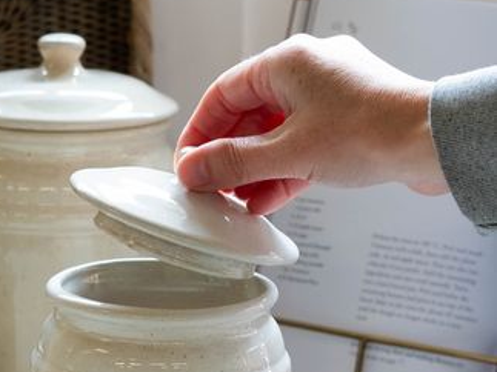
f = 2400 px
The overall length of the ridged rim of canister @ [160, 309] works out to 0.13 meters.
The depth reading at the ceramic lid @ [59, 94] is 1.58 meters.
